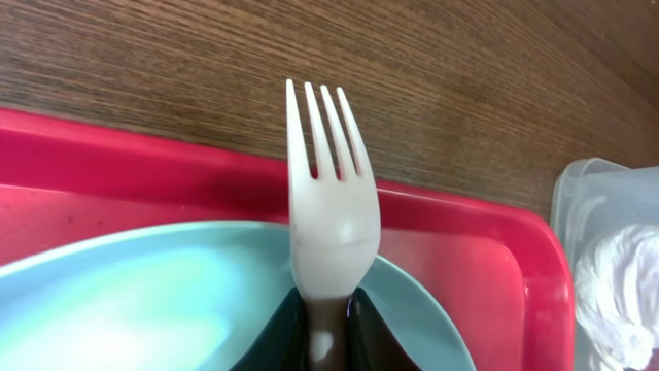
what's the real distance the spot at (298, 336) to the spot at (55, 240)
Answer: 0.060 metres
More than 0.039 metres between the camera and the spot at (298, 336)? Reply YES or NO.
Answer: YES
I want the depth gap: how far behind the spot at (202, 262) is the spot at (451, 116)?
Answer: 0.057 metres
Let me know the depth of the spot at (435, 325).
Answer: 0.126 metres
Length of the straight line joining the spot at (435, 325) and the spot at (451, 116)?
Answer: 0.086 metres
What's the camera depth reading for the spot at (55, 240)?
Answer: 0.076 metres
